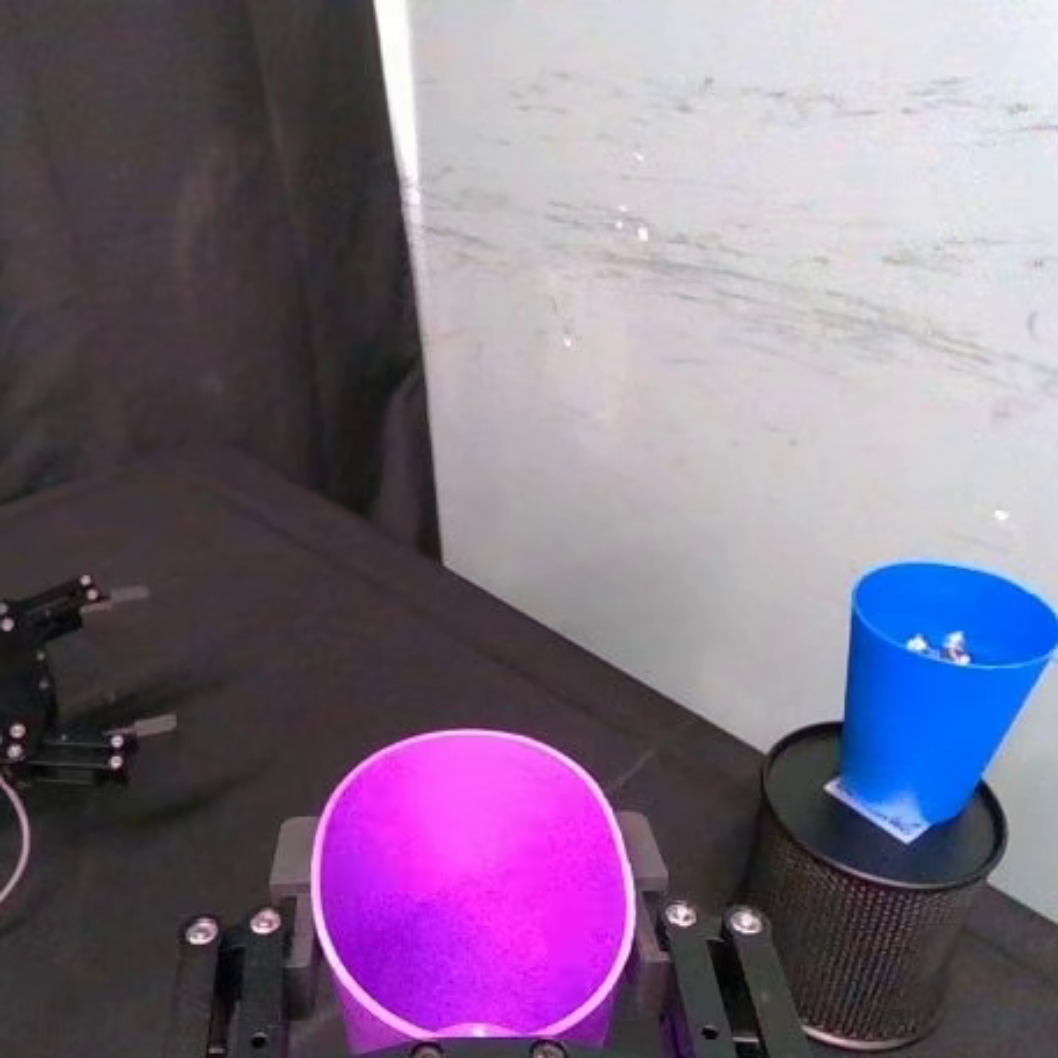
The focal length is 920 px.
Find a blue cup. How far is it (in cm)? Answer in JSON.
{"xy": [926, 713], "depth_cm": 29.9}
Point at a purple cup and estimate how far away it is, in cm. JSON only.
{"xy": [474, 892], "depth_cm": 16.9}
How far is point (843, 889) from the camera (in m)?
0.32
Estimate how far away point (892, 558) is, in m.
0.68
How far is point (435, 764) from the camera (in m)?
0.16
